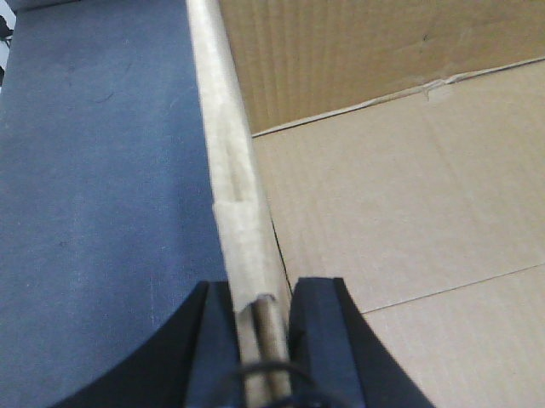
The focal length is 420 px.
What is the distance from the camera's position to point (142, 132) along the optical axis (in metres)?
0.575

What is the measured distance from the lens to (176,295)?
45.0 cm

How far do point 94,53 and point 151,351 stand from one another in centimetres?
68.9

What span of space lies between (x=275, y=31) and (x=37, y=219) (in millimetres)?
436

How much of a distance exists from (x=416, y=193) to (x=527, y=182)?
0.257 ft

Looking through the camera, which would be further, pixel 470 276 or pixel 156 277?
pixel 156 277

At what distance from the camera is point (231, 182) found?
98 millimetres

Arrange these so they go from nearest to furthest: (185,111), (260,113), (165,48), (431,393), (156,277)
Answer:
(431,393) < (260,113) < (156,277) < (185,111) < (165,48)

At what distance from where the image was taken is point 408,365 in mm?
265

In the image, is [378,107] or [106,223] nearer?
[378,107]

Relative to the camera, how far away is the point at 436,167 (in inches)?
12.18

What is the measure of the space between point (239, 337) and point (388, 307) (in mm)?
215

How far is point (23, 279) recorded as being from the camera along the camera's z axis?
0.495 metres

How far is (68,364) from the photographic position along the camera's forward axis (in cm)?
44.2

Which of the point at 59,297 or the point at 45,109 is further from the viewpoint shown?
the point at 45,109

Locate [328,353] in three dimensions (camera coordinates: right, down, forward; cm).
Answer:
(1.2, 3.1, 7.7)

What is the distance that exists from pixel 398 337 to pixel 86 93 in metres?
0.557

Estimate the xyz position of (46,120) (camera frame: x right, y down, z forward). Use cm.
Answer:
(-31.6, -9.4, 61.9)

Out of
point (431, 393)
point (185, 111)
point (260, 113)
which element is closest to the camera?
point (431, 393)

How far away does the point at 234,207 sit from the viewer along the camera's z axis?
0.094 metres

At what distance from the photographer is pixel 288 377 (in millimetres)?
76

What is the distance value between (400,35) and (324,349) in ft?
0.807

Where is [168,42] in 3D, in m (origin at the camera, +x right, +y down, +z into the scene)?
(-0.150, -0.225, 0.669)
